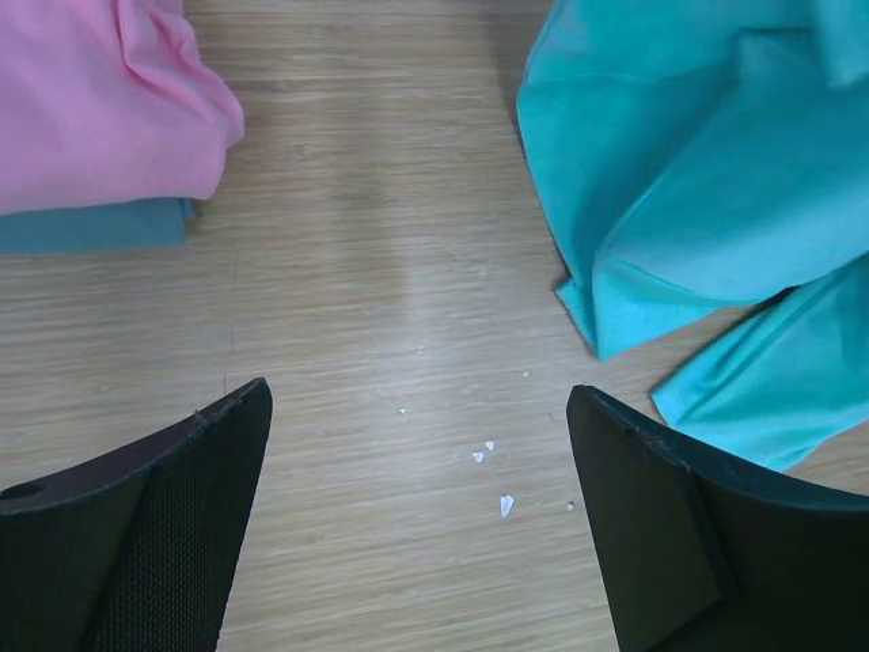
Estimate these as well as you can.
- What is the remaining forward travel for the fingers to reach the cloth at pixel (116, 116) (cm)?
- 10.8 cm.
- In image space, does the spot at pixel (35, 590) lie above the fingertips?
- No.
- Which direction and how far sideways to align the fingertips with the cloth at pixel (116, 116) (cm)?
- Left 11.6 cm.
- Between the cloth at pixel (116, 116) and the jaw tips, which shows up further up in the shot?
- The cloth at pixel (116, 116).
